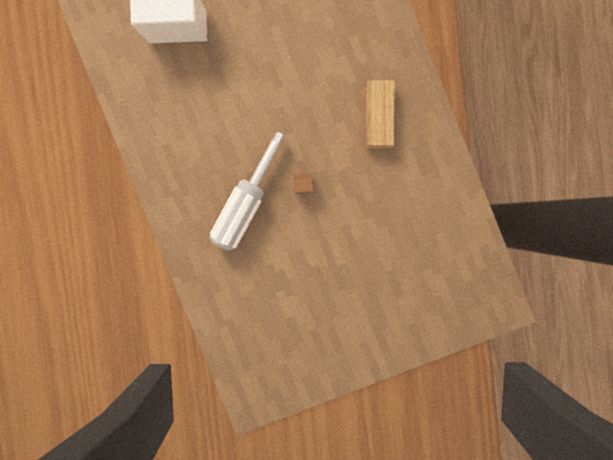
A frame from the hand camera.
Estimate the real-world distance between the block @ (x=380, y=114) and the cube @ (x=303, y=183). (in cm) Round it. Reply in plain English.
A string stretched from the block @ (x=380, y=114) to the cube @ (x=303, y=183) would measure 10 cm.

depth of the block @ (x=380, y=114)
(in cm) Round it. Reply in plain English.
From the viewpoint of this photo, the block @ (x=380, y=114) is 38 cm away.

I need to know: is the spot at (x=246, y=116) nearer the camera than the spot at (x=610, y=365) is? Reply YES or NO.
YES

